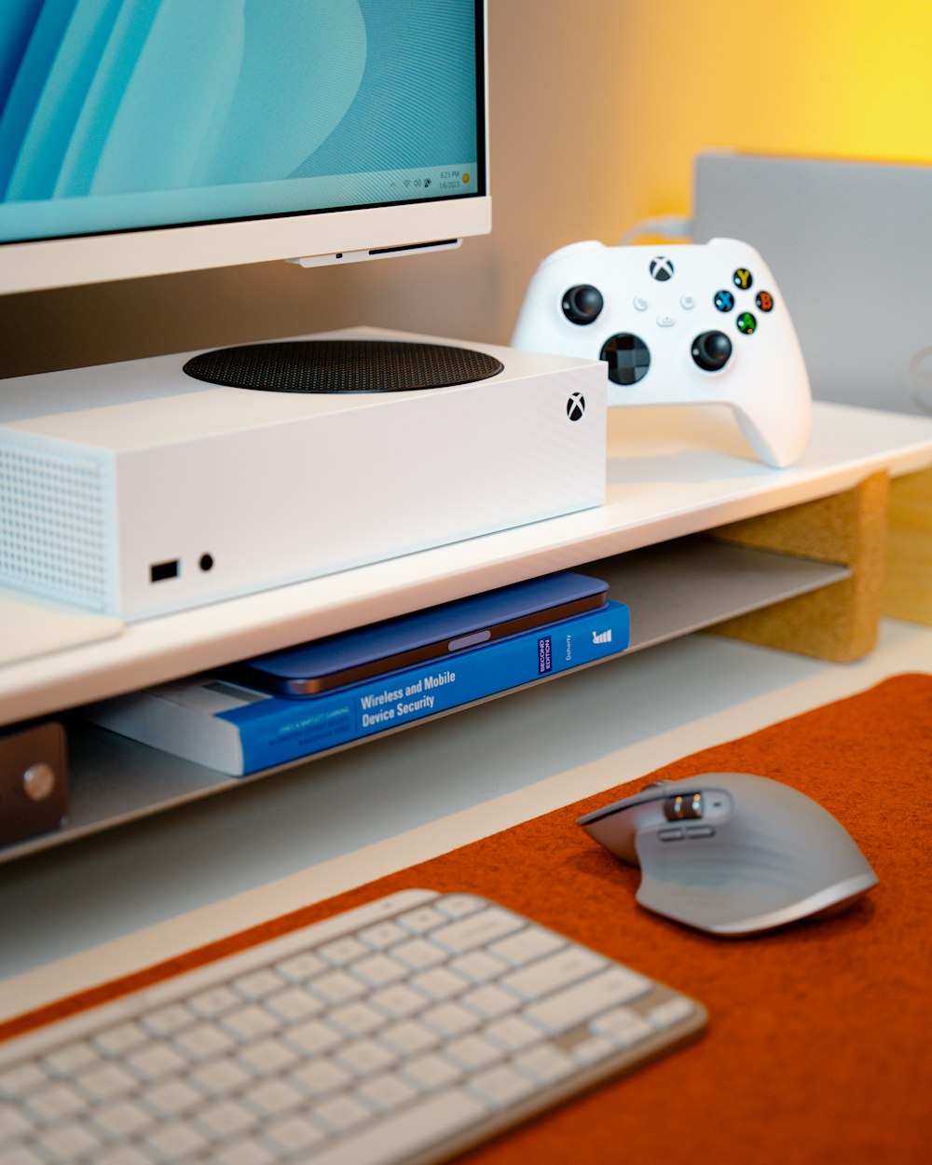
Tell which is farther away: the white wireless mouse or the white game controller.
white game controller
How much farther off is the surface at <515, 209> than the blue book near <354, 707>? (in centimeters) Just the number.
45.7
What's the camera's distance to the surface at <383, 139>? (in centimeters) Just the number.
104.5
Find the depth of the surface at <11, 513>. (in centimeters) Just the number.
92.8
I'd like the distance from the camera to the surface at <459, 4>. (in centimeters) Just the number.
106.3
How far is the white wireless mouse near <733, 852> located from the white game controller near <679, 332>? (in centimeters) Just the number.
34.0
